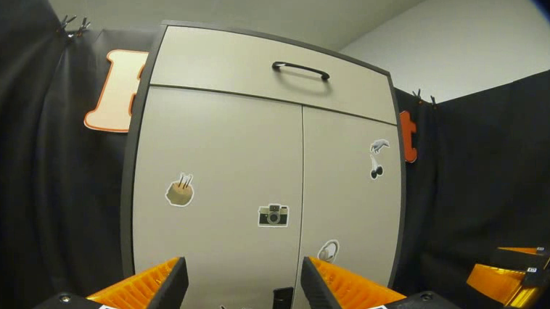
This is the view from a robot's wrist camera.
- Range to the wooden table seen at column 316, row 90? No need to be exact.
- I can't answer that: there isn't a wooden table in the photo.
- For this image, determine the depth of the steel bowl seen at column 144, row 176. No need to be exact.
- This image doesn't seem to have a steel bowl in it.
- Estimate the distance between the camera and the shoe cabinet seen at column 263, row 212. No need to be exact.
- About 32 centimetres.
